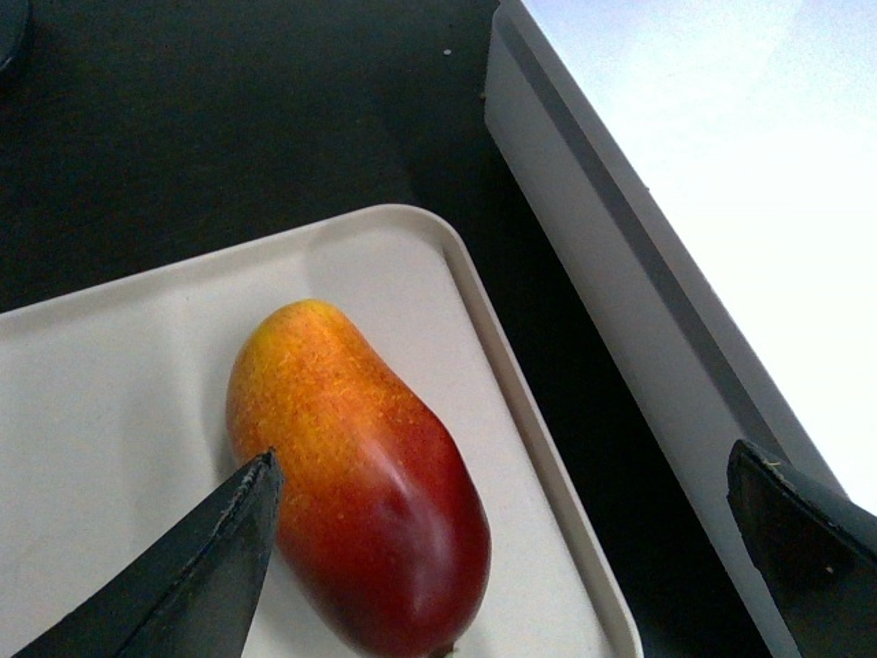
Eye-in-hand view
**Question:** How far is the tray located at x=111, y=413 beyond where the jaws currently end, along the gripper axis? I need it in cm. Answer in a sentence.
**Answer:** The along-axis distance from the fingertips to the tray located at x=111, y=413 works out to 9.6 cm.

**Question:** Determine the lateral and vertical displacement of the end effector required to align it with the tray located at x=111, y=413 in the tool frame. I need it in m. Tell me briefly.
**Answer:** Move the gripper 0.141 m left and 0.063 m down.

